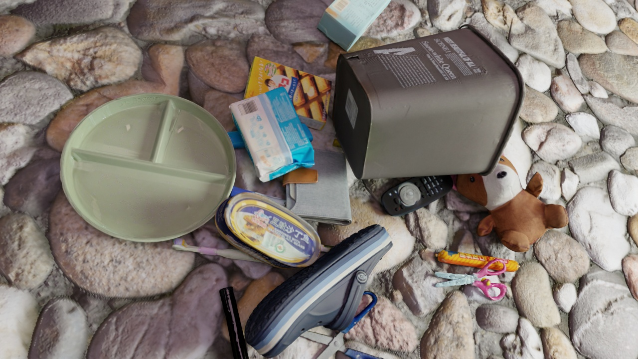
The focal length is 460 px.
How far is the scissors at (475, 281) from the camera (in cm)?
74.7
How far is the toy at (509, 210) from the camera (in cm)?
77.9
